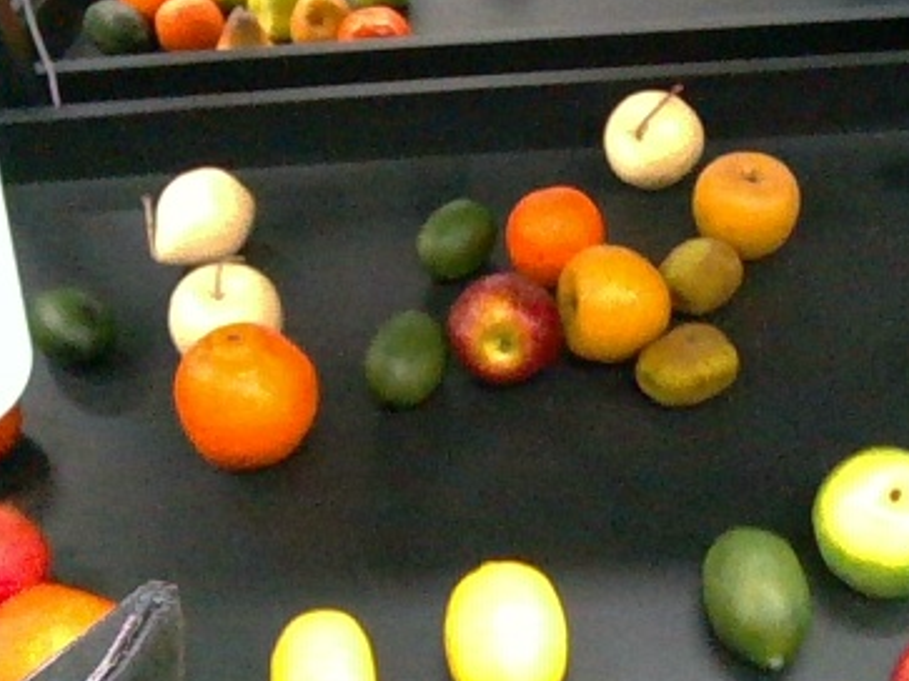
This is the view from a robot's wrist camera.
Q1. What's the approach-axis offset to the lemon at (507, 642) from the fingertips? Give it in millimeters.
A1. 321 mm

Q2. how much to nudge the hand left or right for the lemon at (507, 642)
Give it in millimeters.
A2. left 5 mm

